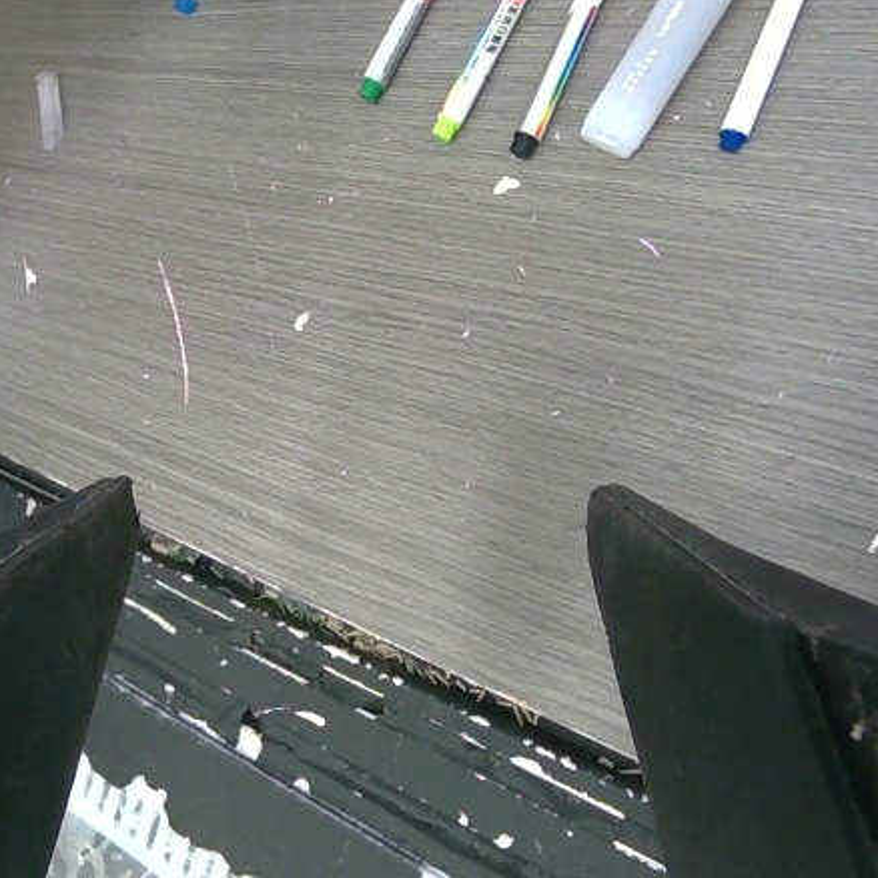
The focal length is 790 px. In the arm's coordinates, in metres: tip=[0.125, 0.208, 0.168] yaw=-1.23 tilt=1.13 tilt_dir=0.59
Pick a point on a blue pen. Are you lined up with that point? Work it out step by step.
Blue pen: at (778, 31)
Spot straight below the gripper: (568, 529)
Gap right in the image ≈ 0.086 m
Gap up in the image ≈ 0.170 m
Image right, in the arm's axes = (cos(yaw), sin(yaw)) = (cos(-1.23), sin(-1.23)) = (0.334, -0.942)
Image up, in the arm's axes = (-sin(yaw), cos(yaw)) = (0.942, 0.334)
Move = gap right × image right + gap up × image up = 0.086 × (0.334, -0.942) + 0.170 × (0.942, 0.334) = (0.189, -0.024) m
Target = tip + move = (0.125, 0.208) + (0.189, -0.024) = (0.314, 0.184) m
Distance to move = √(0.189² + (-0.024)²) = 0.191 m
Lined up (within 0.02 m)? 0.191 ≥ 0.02, so no
